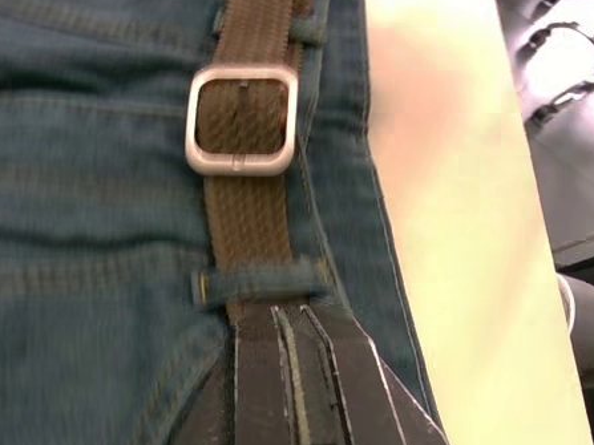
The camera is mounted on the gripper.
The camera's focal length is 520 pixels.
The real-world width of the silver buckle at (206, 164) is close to 38 millimeters.
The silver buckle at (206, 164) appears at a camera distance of 178 millimeters.
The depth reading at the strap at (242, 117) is 181 millimeters.
